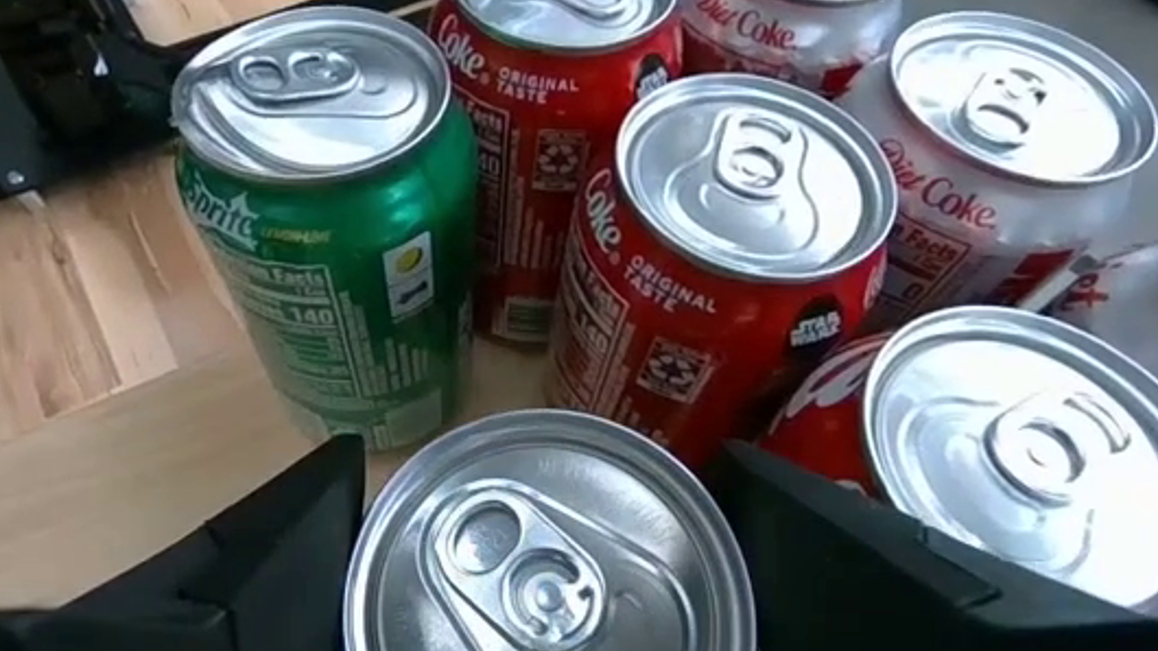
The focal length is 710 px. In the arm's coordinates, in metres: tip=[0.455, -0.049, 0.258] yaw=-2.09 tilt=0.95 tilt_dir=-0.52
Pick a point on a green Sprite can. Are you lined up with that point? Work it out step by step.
Green Sprite can: at (326, 237)
Where the gripper would land if it went straight down: (558, 462)
Gap right in the picture ≈ -0.043 m
Gap up in the picture ≈ 0.049 m
Picture right, in the arm's axes = (cos(yaw), sin(yaw)) = (cos(-2.09), sin(-2.09)) = (-0.496, -0.868)
Picture up, in the arm's axes = (-sin(yaw), cos(yaw)) = (0.868, -0.496)
Move = gap right × picture right + gap up × picture up = -0.043 × (-0.496, -0.868) + 0.049 × (0.868, -0.496) = (0.064, 0.013) m
New position = tip + move = (0.455, -0.049) + (0.064, 0.013) = (0.519, -0.036) m
Distance to move = √(0.064² + 0.013²) = 0.065 m
Lined up (within 0.02 m)? 0.065 ≥ 0.02, so no
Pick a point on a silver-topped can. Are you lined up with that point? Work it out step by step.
Silver-topped can: at (542, 573)
Where the gripper would land if it went straight down: (558, 462)
Gap right in the picture ≈ -0.004 m
Gap up in the picture ≈ -0.019 m
Picture right, in the arm's axes = (cos(yaw), sin(yaw)) = (cos(-2.09), sin(-2.09)) = (-0.496, -0.868)
Picture up, in the arm's axes = (-sin(yaw), cos(yaw)) = (0.868, -0.496)
Move = gap right × picture right + gap up × picture up = -0.004 × (-0.496, -0.868) + (-0.019) × (0.868, -0.496) = (-0.015, 0.013) m
New position = tip + move = (0.455, -0.049) + (-0.015, 0.013) = (0.440, -0.036) m
Distance to move = √((-0.015)² + 0.013²) = 0.01985 m
Lined up (within 0.02 m)? 0.01985 < 0.02, so yes
